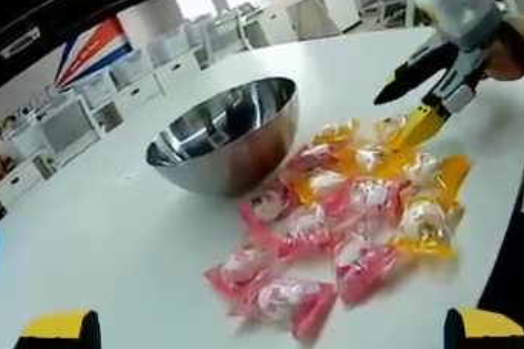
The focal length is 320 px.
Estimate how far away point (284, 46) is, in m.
1.060
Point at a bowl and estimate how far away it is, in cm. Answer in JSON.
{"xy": [239, 150], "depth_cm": 30.4}
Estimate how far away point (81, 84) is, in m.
2.039
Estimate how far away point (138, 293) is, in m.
0.302
